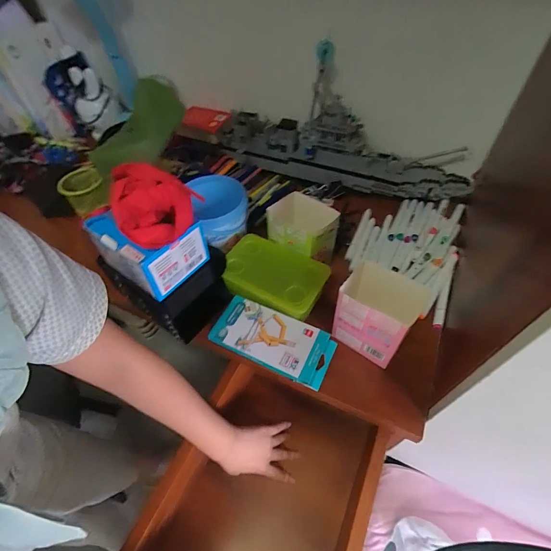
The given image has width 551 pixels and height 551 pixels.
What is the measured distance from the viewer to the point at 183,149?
0.875m

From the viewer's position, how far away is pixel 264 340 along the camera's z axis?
0.470 meters

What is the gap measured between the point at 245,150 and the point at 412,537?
0.831m

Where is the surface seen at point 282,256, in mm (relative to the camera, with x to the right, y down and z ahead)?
(12, -32, 524)

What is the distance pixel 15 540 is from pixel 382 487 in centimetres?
60.4

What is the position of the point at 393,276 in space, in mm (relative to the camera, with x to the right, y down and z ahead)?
(158, 2, 420)

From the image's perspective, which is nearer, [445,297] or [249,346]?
[249,346]

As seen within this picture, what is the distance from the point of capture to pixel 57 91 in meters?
0.920

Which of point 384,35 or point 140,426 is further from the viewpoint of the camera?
point 140,426

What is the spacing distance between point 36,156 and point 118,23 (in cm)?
44.7

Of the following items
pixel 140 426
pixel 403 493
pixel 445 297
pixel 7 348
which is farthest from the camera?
pixel 140 426

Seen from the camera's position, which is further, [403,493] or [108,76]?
[108,76]

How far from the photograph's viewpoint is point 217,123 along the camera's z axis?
2.658ft

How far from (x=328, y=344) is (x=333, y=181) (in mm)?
406

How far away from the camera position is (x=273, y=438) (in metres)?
0.526

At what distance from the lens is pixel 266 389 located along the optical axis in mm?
629

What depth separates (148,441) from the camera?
1.152 meters

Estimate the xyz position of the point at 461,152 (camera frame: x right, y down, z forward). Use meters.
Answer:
(0.377, -0.250, 0.634)

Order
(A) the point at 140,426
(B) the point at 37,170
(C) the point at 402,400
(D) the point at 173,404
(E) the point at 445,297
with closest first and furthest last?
(D) the point at 173,404 → (C) the point at 402,400 → (E) the point at 445,297 → (B) the point at 37,170 → (A) the point at 140,426

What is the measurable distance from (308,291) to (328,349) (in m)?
0.092

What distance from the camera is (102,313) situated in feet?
1.026

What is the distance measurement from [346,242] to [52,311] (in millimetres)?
515

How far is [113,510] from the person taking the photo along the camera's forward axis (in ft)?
3.319
